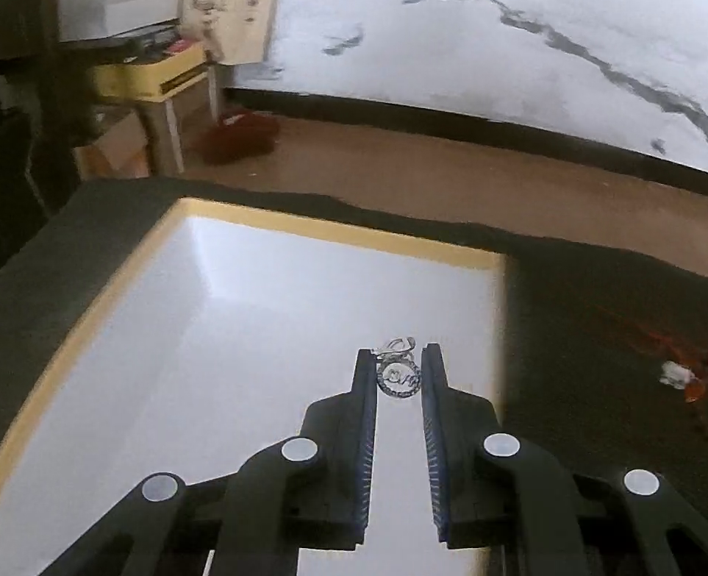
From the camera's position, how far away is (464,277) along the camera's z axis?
0.308 m

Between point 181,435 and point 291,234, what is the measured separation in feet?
0.564

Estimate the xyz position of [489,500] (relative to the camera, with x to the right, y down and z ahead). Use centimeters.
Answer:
(2.3, 3.9, 7.2)

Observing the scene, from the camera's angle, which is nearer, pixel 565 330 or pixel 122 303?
pixel 122 303

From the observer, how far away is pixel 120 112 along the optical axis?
1.080 metres

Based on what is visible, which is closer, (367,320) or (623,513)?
(623,513)

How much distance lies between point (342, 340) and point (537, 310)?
0.189 metres

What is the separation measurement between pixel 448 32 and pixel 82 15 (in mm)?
1154

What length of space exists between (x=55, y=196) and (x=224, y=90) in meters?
0.909

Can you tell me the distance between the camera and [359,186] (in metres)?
1.344

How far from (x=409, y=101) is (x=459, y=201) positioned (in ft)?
1.553

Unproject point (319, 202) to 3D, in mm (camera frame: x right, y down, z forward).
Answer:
(-41, -99, 520)

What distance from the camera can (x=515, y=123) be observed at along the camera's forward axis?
58.14 inches

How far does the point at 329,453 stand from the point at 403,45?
156.0 cm

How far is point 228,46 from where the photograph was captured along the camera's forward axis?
131.0 cm

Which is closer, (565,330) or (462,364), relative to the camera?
(462,364)

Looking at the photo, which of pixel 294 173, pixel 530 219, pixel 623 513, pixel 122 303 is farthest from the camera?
pixel 294 173

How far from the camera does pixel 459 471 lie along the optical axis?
0.078 m

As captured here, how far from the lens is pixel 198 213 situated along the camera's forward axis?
33.5 centimetres

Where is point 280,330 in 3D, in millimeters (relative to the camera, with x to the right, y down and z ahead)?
(-62, 36, 378)

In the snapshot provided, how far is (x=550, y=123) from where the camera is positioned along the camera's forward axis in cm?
144.1

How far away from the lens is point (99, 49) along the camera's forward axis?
91.0 cm

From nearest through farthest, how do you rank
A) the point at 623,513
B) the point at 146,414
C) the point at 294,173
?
the point at 623,513 < the point at 146,414 < the point at 294,173
